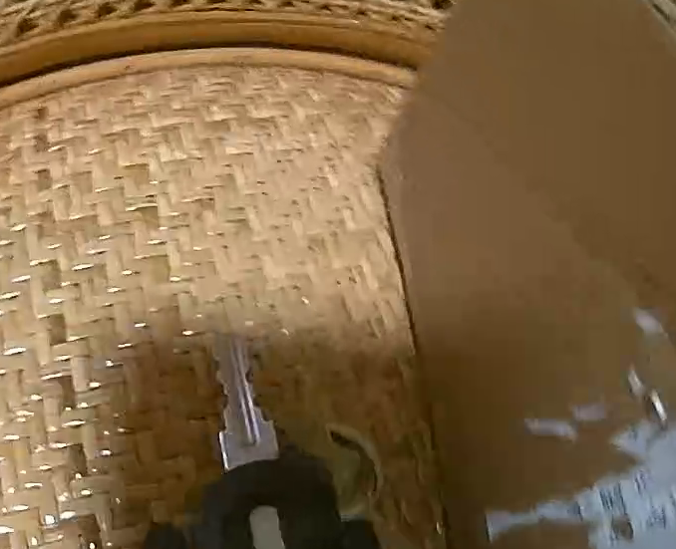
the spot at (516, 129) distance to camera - 0.13 m.
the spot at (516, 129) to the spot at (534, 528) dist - 0.08 m.
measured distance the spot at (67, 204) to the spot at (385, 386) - 0.10 m.
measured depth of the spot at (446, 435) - 0.15 m.
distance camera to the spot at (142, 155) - 0.18 m.
